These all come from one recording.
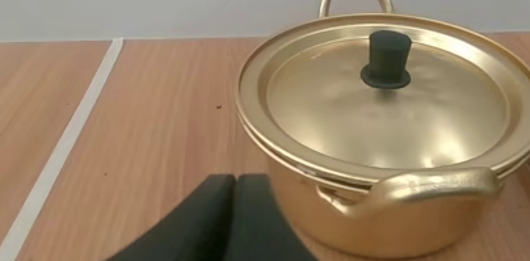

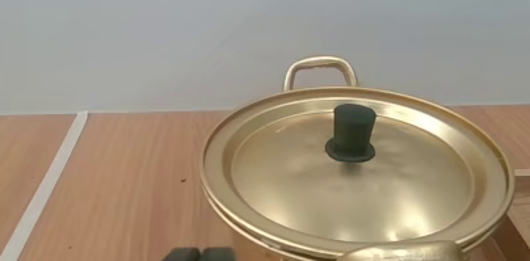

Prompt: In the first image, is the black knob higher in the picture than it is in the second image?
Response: yes

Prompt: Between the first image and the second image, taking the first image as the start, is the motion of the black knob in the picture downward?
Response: yes

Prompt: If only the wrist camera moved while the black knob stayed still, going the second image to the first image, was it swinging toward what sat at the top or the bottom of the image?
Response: the bottom

